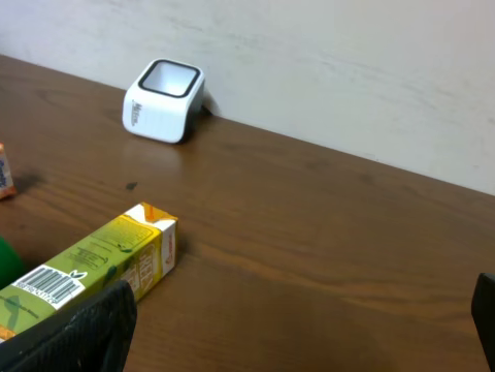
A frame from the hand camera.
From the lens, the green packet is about 231 millimeters away.
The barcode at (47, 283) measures 18 millimeters across.
